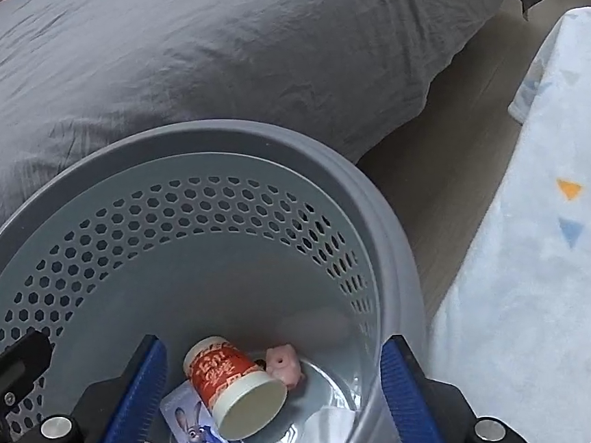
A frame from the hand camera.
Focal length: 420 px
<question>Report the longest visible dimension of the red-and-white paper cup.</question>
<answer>10cm.</answer>
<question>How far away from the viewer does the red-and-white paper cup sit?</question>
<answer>33cm.</answer>
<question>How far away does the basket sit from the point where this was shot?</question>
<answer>31cm.</answer>
